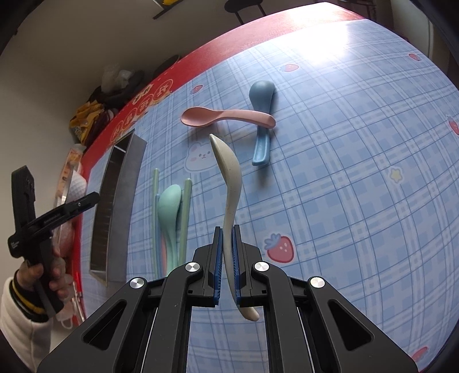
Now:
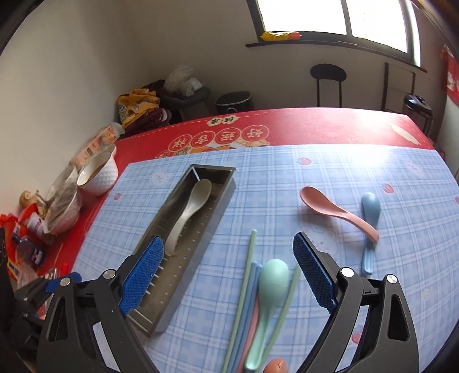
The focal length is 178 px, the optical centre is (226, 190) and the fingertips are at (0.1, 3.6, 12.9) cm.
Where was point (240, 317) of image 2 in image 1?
[155, 247]
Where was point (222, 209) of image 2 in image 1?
[135, 165]
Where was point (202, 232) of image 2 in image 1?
[122, 190]
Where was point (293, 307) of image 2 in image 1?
[192, 226]
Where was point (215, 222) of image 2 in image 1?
[133, 177]
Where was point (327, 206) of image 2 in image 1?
[208, 116]
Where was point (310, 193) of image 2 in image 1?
[190, 113]
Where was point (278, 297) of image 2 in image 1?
[169, 218]
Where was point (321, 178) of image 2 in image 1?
[210, 94]
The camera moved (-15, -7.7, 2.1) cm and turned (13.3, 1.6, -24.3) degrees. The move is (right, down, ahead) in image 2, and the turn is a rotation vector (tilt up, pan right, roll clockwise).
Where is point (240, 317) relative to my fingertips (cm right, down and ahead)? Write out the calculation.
In image 1: (155, 247)
Lens distortion: too large to triangulate
Estimated depth: about 17.6 cm
Right of the camera: about 1.8 cm
Down from the camera: about 15.5 cm
Offset = (right, down, depth) - fingertips = (1.8, 15.5, 17.6) - (0.1, 3.6, 12.9) = (1.7, 11.9, 4.7) cm
Is that point where the fingertips would close? no
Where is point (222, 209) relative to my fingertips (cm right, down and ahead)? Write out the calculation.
In image 1: (135, 165)
Lens distortion: too large to triangulate
Estimated depth: about 27.7 cm
Right of the camera = (x - centre x) * depth / focal length = (222 - 226) * 27.7 / 178 = -0.6 cm
Down from the camera = (y - centre y) * depth / focal length = (209 - 190) * 27.7 / 178 = 3.0 cm
Offset = (right, down, depth) - fingertips = (-0.6, 3.0, 27.7) - (0.1, 3.6, 12.9) = (-0.7, -0.6, 14.8) cm
Is that point where the fingertips would close? no
